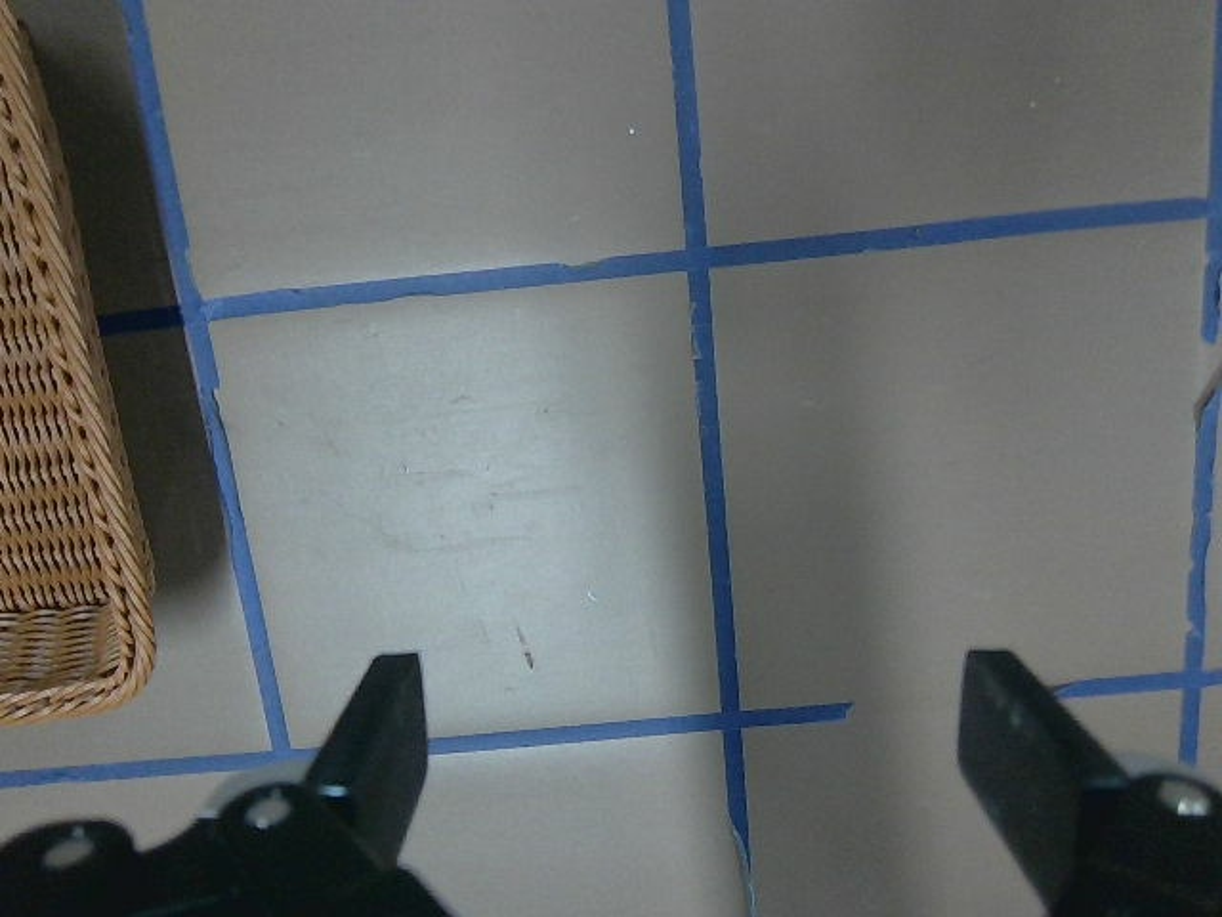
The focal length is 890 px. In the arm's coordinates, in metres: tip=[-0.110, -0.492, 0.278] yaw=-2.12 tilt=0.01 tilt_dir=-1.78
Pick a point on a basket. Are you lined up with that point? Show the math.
Basket: pixel (73, 545)
Spot straight below the gripper: (658, 419)
Offset right in the image ≈ -0.281 m
Offset up in the image ≈ -0.054 m
Image right, in the arm's axes = (cos(yaw), sin(yaw)) = (cos(-2.12), sin(-2.12)) = (-0.522, -0.853)
Image up, in the arm's axes = (-sin(yaw), cos(yaw)) = (0.853, -0.522)
Move = offset right * image right + offset up * image up = -0.281 * (-0.522, -0.853) + (-0.054) * (0.853, -0.522) = (0.101, 0.268) m
New position = tip + move = (-0.110, -0.492) + (0.101, 0.268) = (-0.009, -0.224) m
Length of the move = sqrt(0.101^2 + 0.268^2) = 0.286 m
Lined up (within 0.02 m)? 0.286 >= 0.02, so no
